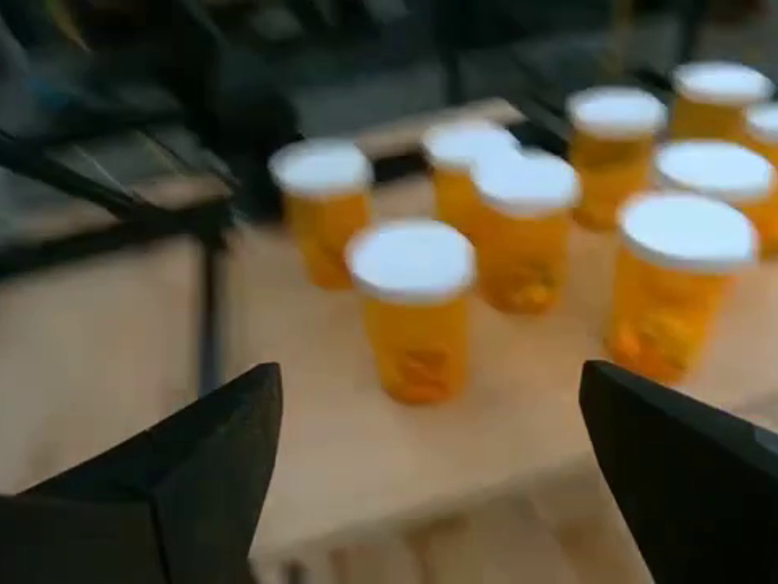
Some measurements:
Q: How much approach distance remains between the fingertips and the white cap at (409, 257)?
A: 94mm
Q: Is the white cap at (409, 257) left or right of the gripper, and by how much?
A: Left: 4mm
